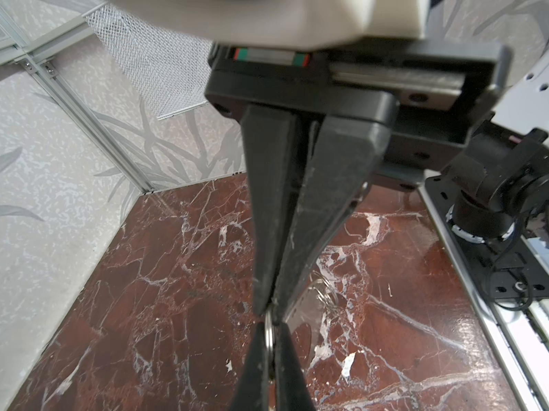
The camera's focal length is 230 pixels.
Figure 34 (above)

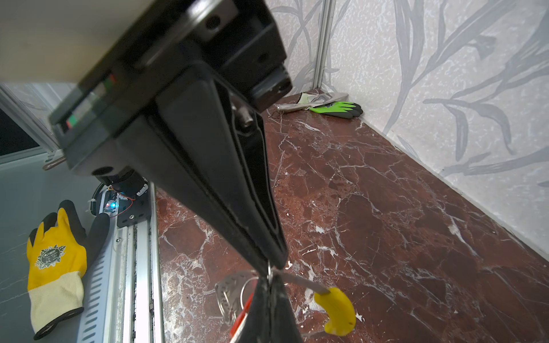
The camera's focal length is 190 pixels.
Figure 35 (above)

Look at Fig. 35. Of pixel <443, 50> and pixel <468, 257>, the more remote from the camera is pixel <443, 50>.
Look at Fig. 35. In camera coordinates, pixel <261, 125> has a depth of 112 mm.
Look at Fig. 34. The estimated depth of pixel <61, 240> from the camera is 526 mm.
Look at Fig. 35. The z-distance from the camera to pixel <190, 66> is 63 mm.
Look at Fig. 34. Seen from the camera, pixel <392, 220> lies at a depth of 380 mm.
